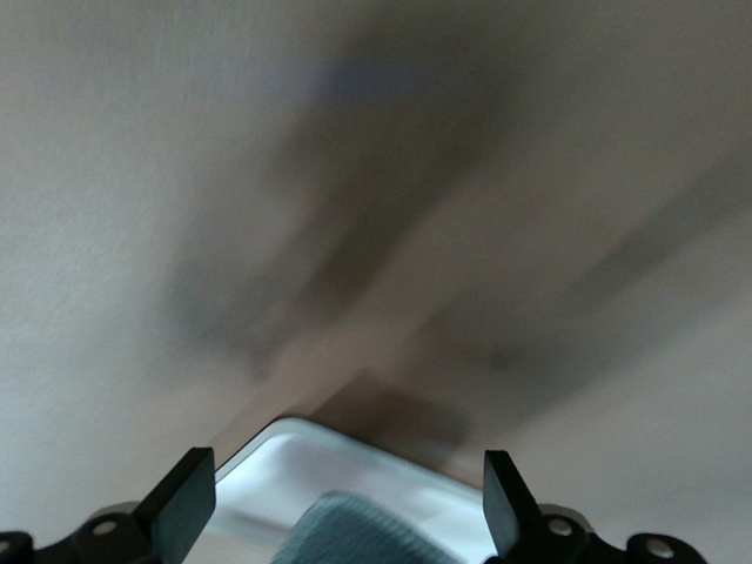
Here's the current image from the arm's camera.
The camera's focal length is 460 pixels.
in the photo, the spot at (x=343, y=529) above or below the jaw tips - below
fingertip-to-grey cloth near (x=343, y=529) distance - 2.4 centimeters
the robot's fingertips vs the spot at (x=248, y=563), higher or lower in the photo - higher
